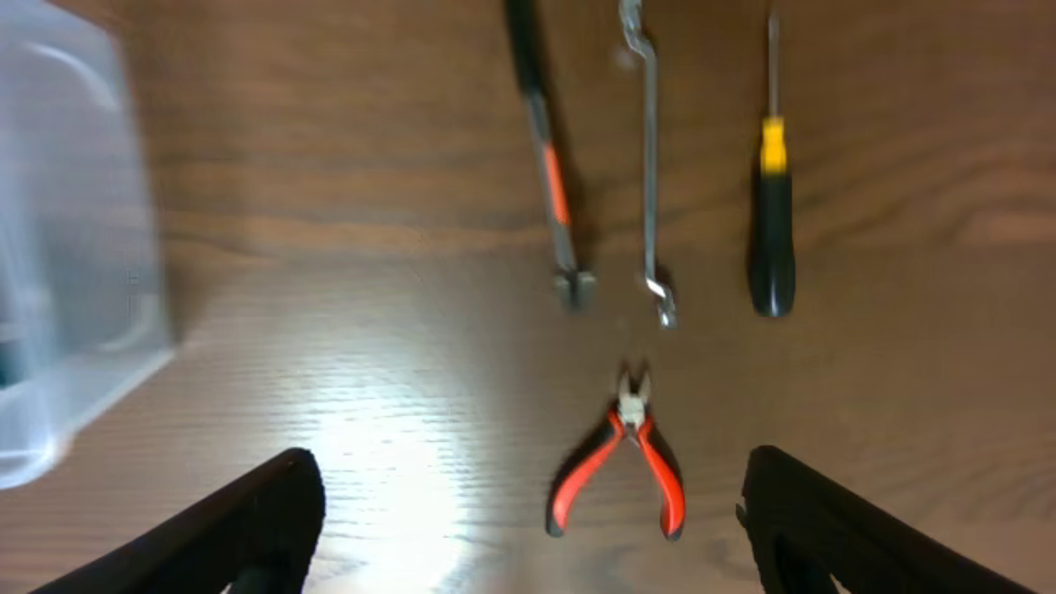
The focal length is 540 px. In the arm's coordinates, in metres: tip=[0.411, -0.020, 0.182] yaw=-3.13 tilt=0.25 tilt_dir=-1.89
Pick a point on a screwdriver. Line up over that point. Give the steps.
Screwdriver: at (771, 254)
Going straight down, the gripper lands at: (494, 292)
Gap right in the picture ≈ 0.139 m
Gap up in the picture ≈ 0.021 m
Picture right, in the arm's axes = (cos(yaw), sin(yaw)) = (cos(-3.13), sin(-3.13)) = (-1.000, -0.012)
Picture up, in the arm's axes = (-sin(yaw), cos(yaw)) = (0.012, -1.000)
Move = gap right * picture right + gap up * picture up = 0.139 * (-1.000, -0.012) + 0.021 * (0.012, -1.000) = (-0.139, -0.023) m
New position = tip + move = (0.411, -0.020) + (-0.139, -0.023) = (0.272, -0.043) m
Length of the move = sqrt((-0.139)^2 + (-0.023)^2) = 0.141 m
Lined up before the move (within 0.02 m)? 0.141 >= 0.02, so no
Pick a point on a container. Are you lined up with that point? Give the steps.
Container: at (86, 344)
Going straight down, the gripper lands at: (494, 292)
Gap right in the picture ≈ -0.212 m
Gap up in the picture ≈ -0.026 m
Picture right, in the arm's axes = (cos(yaw), sin(yaw)) = (cos(-3.13), sin(-3.13)) = (-1.000, -0.012)
Picture up, in the arm's axes = (-sin(yaw), cos(yaw)) = (0.012, -1.000)
Move = gap right * picture right + gap up * picture up = -0.212 * (-1.000, -0.012) + (-0.026) * (0.012, -1.000) = (0.212, 0.029) m
New position = tip + move = (0.411, -0.020) + (0.212, 0.029) = (0.623, 0.009) m
Length of the move = sqrt(0.212^2 + 0.029^2) = 0.214 m
Lined up (within 0.02 m)? 0.214 >= 0.02, so no
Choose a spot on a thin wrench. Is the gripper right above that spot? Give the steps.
Thin wrench: at (636, 38)
Going straight down, the gripper lands at: (494, 292)
Gap right in the picture ≈ 0.069 m
Gap up in the picture ≈ 0.125 m
Picture right, in the arm's axes = (cos(yaw), sin(yaw)) = (cos(-3.13), sin(-3.13)) = (-1.000, -0.012)
Picture up, in the arm's axes = (-sin(yaw), cos(yaw)) = (0.012, -1.000)
Move = gap right * picture right + gap up * picture up = 0.069 * (-1.000, -0.012) + 0.125 * (0.012, -1.000) = (-0.068, -0.126) m
New position = tip + move = (0.411, -0.020) + (-0.068, -0.126) = (0.343, -0.146) m
Length of the move = sqrt((-0.068)^2 + (-0.126)^2) = 0.143 m
Lined up (within 0.02 m)? 0.143 >= 0.02, so no
